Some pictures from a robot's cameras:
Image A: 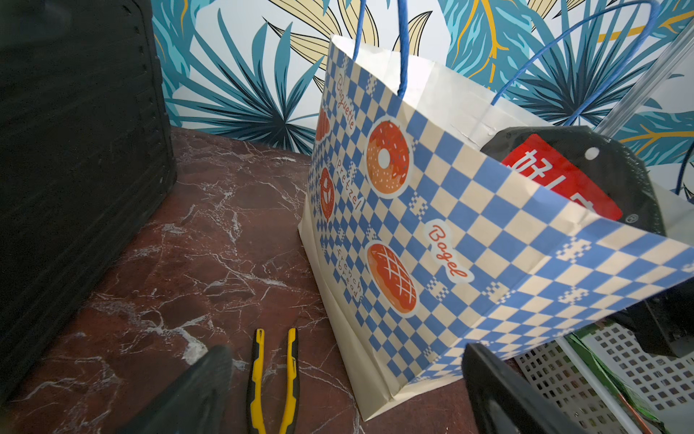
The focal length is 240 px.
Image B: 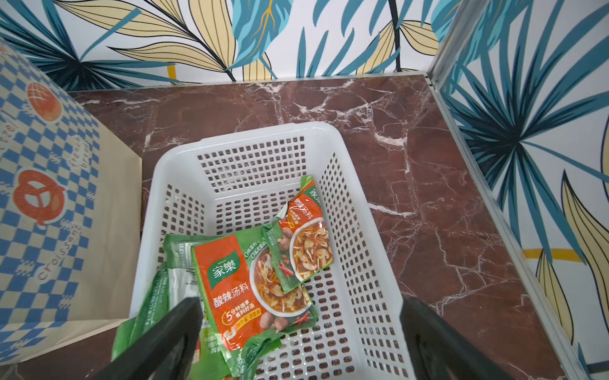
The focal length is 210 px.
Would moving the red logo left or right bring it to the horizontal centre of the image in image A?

left

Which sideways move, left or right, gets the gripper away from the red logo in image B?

right

